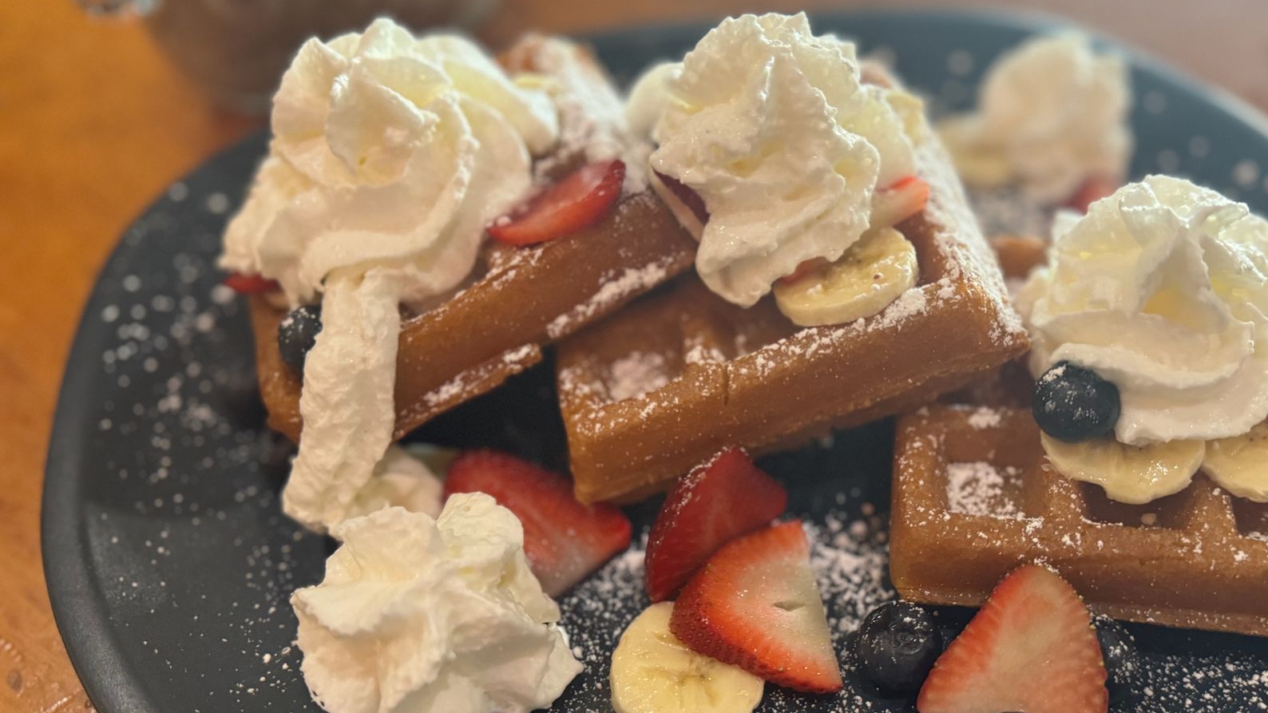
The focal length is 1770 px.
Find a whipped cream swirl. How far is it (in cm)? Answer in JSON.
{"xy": [376, 221], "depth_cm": 34.5}
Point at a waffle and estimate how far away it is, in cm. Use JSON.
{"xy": [1138, 548], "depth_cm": 32.3}
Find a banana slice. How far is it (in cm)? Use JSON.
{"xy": [1127, 466], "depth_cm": 33.0}
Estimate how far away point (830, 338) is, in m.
0.334
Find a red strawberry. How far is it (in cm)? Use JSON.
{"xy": [1024, 663], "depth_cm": 31.7}
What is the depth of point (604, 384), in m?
0.351
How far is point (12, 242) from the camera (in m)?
0.441
